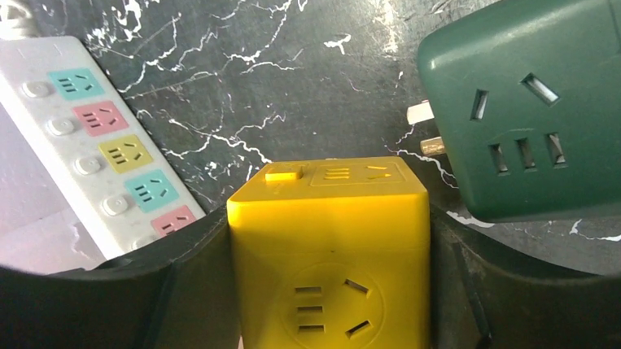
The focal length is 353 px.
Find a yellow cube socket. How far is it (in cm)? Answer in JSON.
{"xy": [330, 284], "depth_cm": 9.9}
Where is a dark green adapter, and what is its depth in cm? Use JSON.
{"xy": [554, 97], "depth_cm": 7.6}
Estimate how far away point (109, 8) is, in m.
0.29
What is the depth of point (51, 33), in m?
0.39
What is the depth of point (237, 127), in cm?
24.7
